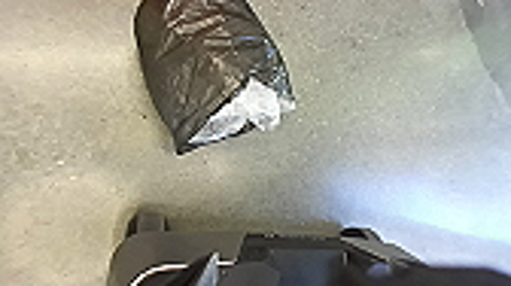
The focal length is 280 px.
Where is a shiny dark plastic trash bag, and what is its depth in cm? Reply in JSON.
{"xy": [214, 71], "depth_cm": 47.3}
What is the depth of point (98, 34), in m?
0.61
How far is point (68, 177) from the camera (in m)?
0.58
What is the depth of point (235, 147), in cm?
72.8
